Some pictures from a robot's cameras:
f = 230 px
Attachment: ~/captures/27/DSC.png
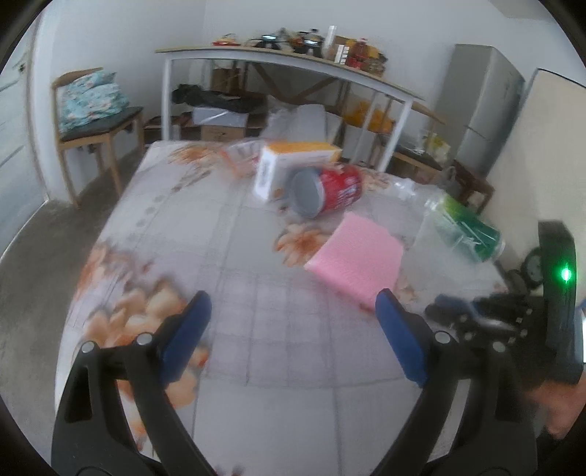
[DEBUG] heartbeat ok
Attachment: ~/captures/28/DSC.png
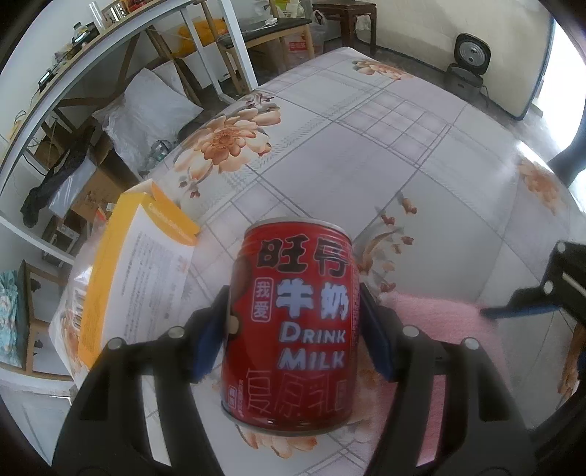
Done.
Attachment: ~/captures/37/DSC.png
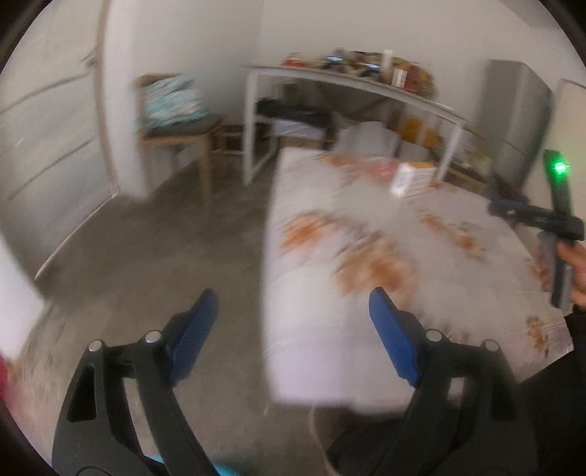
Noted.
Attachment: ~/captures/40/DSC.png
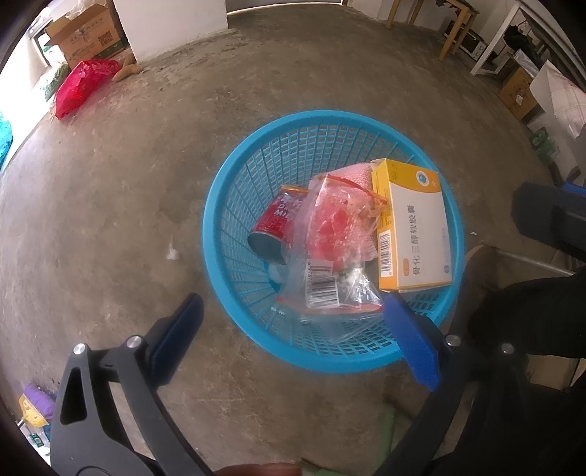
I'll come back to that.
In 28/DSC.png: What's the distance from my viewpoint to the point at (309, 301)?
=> 8.1 centimetres.
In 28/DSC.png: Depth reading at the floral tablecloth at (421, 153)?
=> 18.1 centimetres.
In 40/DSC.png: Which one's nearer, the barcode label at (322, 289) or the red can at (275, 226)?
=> The barcode label.
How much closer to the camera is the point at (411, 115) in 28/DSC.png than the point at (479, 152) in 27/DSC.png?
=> 125.4 centimetres.
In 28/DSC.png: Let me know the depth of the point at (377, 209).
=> 16.5 centimetres.
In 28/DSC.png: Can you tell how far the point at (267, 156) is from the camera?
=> 20.8 centimetres.
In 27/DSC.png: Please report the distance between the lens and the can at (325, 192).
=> 25.4 centimetres.
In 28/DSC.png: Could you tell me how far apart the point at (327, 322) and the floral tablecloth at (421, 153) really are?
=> 18.4 centimetres.
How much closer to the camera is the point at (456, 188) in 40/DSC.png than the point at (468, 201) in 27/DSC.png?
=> 84.2 centimetres.
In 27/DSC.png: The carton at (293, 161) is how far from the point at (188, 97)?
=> 105.0 centimetres.
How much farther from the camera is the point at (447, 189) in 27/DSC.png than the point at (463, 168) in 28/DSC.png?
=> 127.7 centimetres.
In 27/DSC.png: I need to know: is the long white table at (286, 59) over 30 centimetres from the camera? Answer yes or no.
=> Yes.
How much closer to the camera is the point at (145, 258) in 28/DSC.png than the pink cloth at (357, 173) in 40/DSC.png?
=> 10.5 centimetres.
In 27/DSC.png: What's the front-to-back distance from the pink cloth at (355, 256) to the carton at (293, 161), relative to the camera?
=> 6.5 centimetres.
